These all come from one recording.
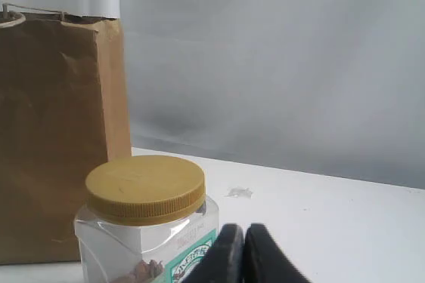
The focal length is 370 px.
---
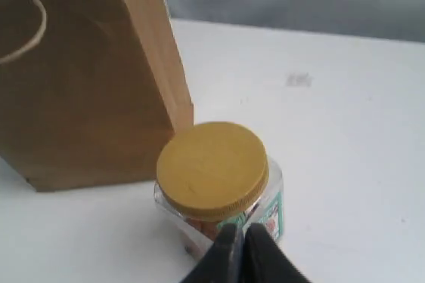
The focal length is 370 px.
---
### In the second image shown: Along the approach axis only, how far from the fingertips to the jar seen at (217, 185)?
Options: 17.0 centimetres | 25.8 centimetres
17.0 centimetres

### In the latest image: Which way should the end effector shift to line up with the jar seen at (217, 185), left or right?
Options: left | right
left

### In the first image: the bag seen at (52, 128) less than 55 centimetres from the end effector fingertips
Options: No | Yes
Yes

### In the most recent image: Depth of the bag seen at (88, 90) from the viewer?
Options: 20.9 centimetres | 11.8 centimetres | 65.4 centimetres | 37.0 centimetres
37.0 centimetres

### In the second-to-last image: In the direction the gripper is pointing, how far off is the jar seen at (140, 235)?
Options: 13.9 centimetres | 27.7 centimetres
13.9 centimetres

